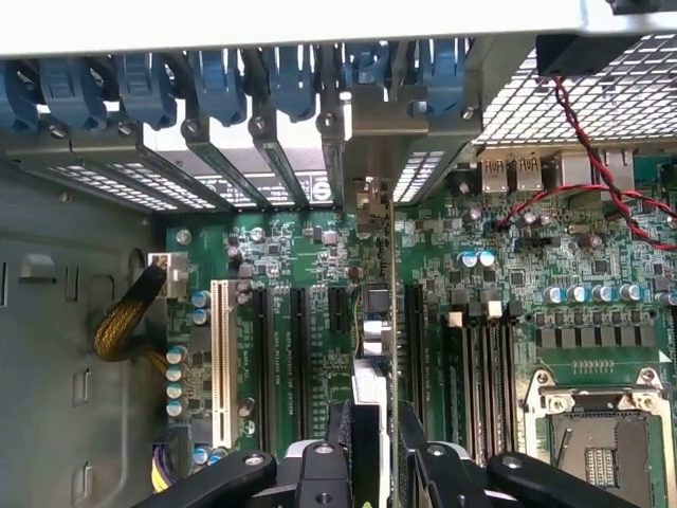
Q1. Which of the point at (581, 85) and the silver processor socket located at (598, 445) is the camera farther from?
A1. The silver processor socket located at (598, 445).

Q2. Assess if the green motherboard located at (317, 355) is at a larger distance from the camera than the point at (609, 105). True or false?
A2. True.

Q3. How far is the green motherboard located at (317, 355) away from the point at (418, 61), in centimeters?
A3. 16.0 centimeters.

